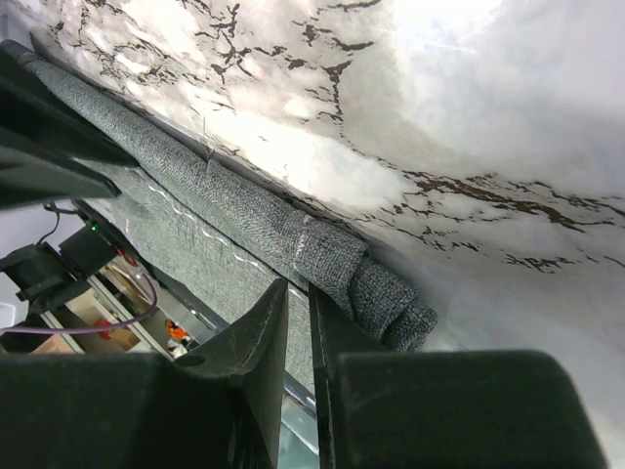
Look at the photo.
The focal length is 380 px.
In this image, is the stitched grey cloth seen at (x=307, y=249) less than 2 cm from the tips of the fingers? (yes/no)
no
